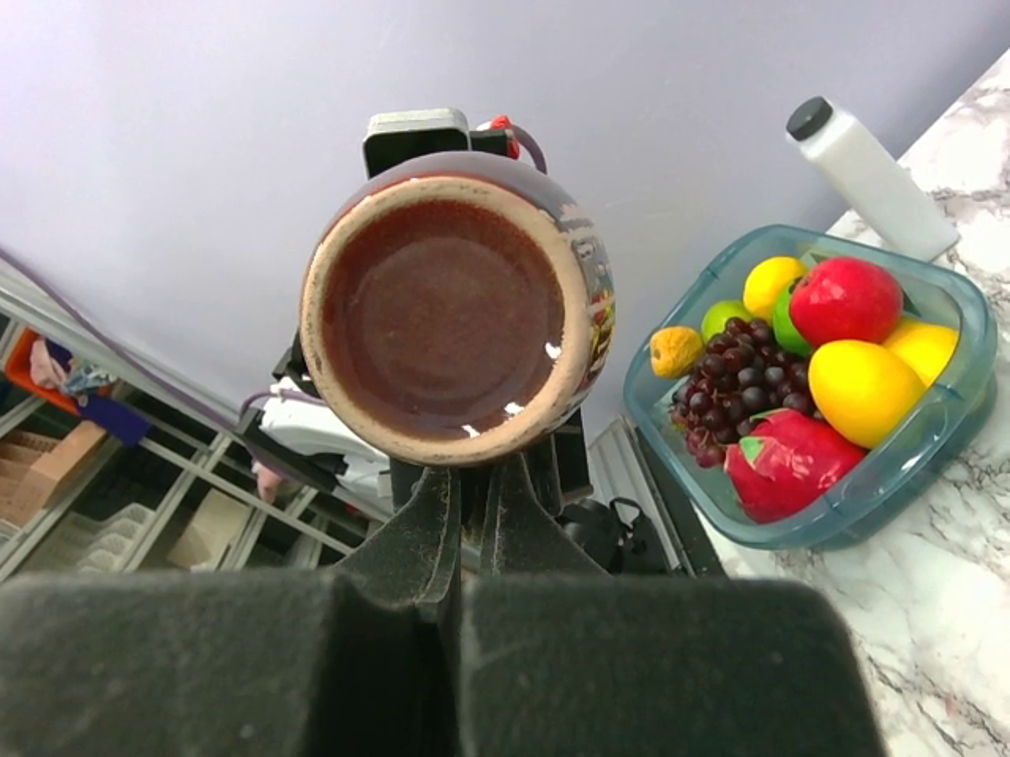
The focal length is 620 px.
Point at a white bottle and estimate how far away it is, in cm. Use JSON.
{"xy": [832, 141], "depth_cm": 50.1}
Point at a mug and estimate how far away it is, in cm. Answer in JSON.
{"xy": [458, 322], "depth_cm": 10.7}
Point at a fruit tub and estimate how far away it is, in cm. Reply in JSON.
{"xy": [952, 410], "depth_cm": 38.4}
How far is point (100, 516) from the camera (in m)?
2.297
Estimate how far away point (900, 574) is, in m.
0.427
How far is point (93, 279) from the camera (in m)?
0.717
